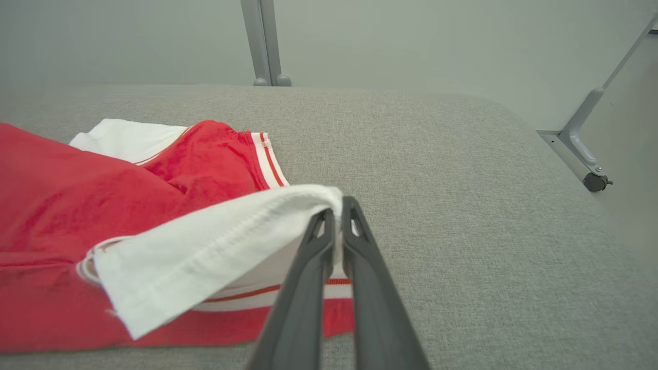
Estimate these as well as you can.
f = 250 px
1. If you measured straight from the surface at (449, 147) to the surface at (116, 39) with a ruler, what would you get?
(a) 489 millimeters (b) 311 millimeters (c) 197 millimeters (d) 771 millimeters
d
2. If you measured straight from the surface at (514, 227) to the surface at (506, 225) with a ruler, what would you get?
7 millimeters.
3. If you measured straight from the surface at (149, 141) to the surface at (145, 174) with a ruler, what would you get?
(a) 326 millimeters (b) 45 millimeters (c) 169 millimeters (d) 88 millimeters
d
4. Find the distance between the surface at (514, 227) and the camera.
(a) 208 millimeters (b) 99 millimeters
a
